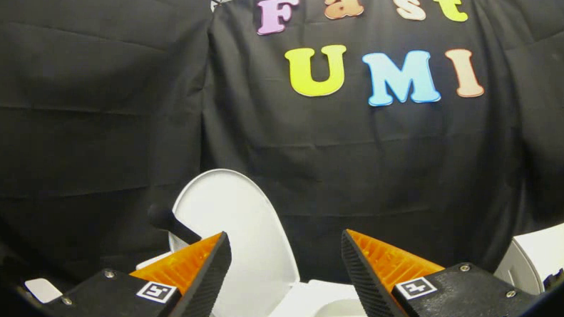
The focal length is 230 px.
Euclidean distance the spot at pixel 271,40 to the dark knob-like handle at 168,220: 1.111m
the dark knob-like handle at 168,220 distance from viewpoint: 0.303m
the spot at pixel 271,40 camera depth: 1.063m
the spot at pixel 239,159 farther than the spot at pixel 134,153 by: 0.297m
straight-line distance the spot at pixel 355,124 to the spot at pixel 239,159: 0.594m
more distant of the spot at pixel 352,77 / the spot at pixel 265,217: the spot at pixel 352,77
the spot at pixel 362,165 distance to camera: 0.993m
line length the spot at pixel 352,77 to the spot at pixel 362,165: 0.462m
